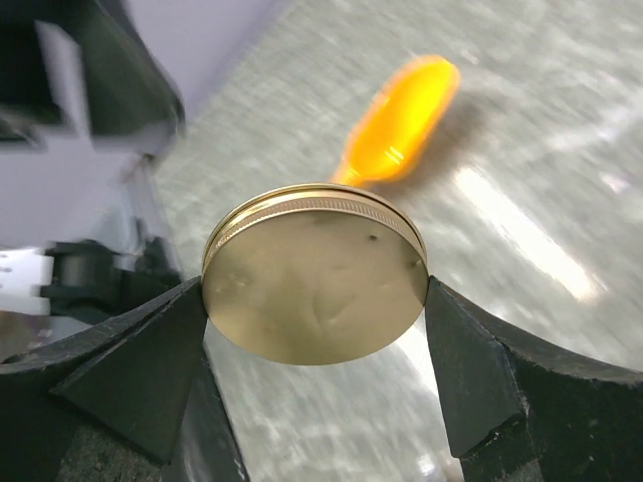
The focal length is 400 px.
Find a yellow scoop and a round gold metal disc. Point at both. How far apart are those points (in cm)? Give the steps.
Yellow scoop: at (387, 141), depth ≈ 36.7 cm
Round gold metal disc: at (315, 276), depth ≈ 13.2 cm
Difference in the image plane ≈ 11.9 cm
Depth difference = 36.7 - 13.2 = 23.5 cm
Total distance = sqrt(difference in the image plane^2 + depth difference^2) = sqrt(11.9^2 + 23.5^2) = 26.3 cm
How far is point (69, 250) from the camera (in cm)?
43.9
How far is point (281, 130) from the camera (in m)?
0.509
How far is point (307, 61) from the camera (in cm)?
51.7
